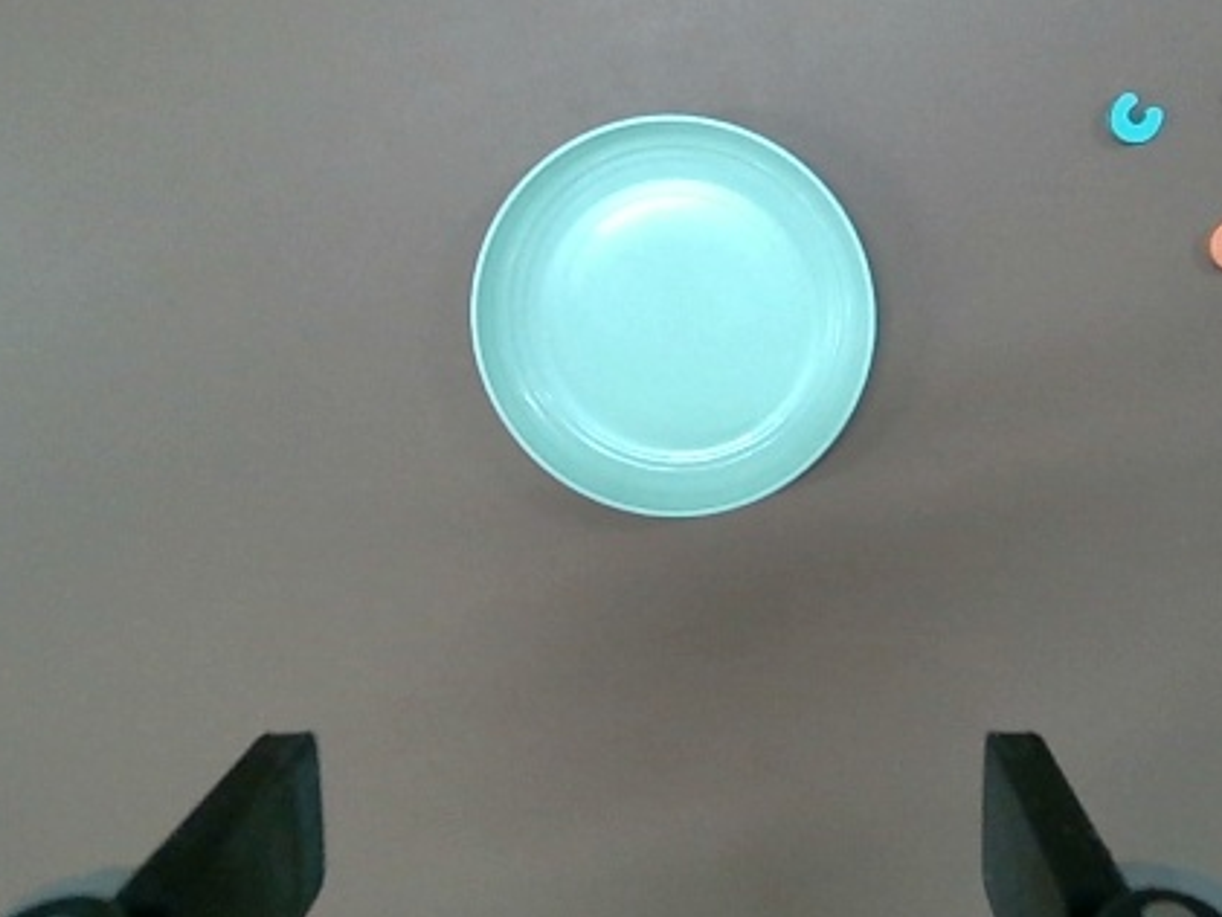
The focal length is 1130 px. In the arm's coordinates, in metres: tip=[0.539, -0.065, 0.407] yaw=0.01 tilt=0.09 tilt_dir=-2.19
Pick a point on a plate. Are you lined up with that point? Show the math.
Plate: pixel (674, 317)
Going straight down, the gripper lands at: (750, 323)
Offset right in the image ≈ -0.038 m
Offset up in the image ≈ 0.003 m
Image right, in the arm's axes = (cos(yaw), sin(yaw)) = (cos(0.01), sin(0.01)) = (1.000, 0.010)
Image up, in the arm's axes = (-sin(yaw), cos(yaw)) = (-0.010, 1.000)
Move = offset right × image right + offset up × image up = -0.038 × (1.000, 0.010) + 0.003 × (-0.010, 1.000) = (-0.038, 0.003) m
New position = tip + move = (0.539, -0.065) + (-0.038, 0.003) = (0.501, -0.062) m
Length of the move = √((-0.038)² + 0.003²) = 0.038 m
Lined up (within 0.02 m)? 0.038 ≥ 0.02, so no
